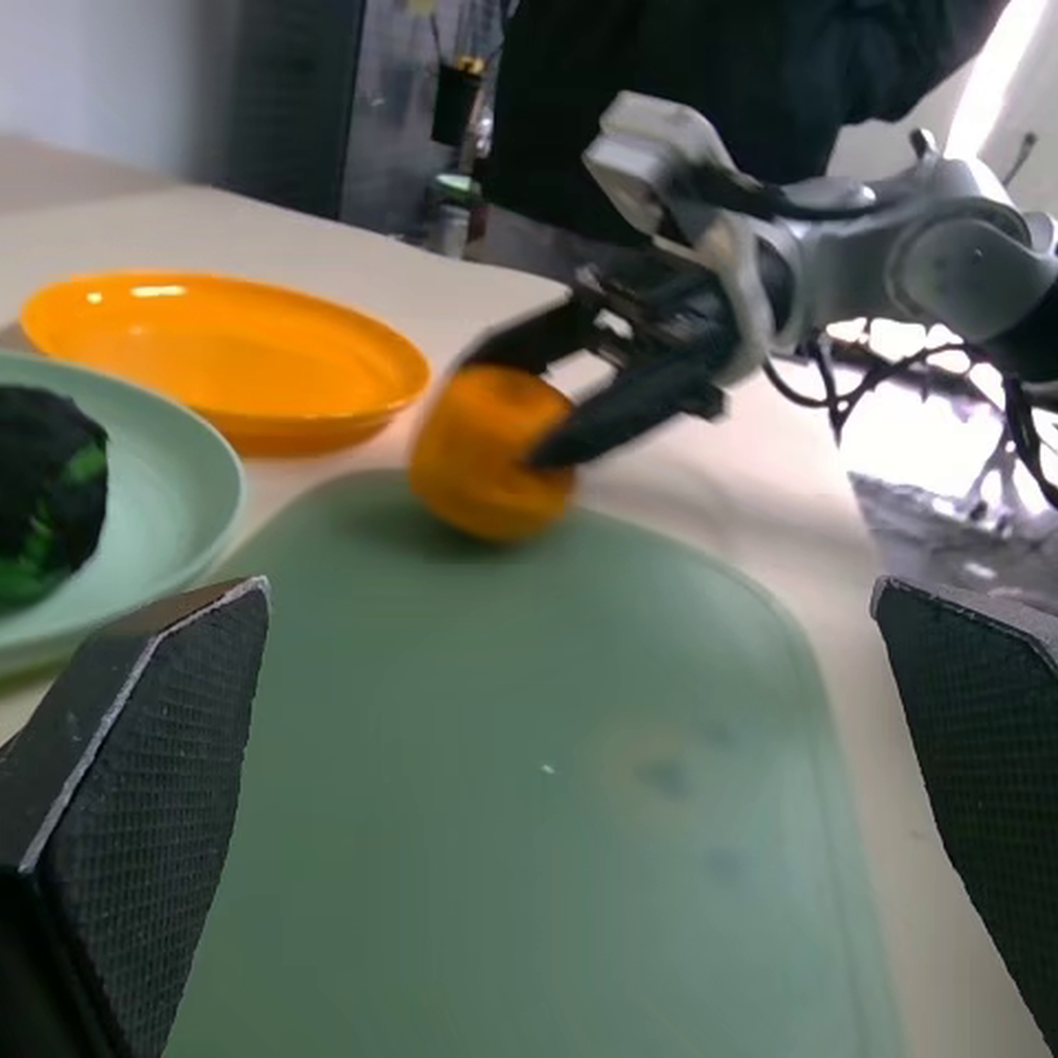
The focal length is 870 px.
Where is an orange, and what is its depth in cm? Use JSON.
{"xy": [490, 413], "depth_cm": 31.5}
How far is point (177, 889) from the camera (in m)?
0.074
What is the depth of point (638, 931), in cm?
20.3
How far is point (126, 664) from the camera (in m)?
0.071
